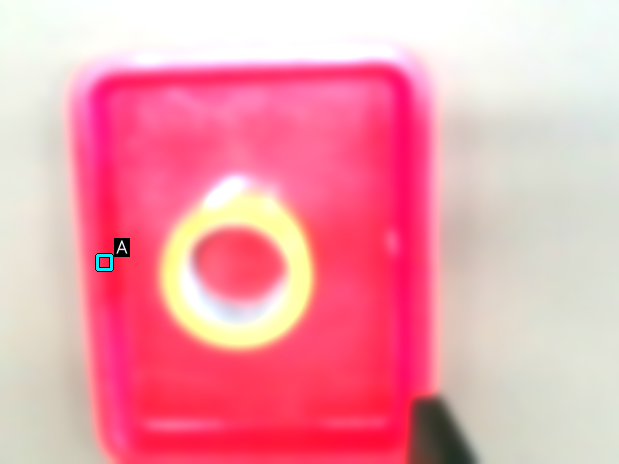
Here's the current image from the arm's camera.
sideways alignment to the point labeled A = Left: 10.1 cm.
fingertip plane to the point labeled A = 38.4 cm.
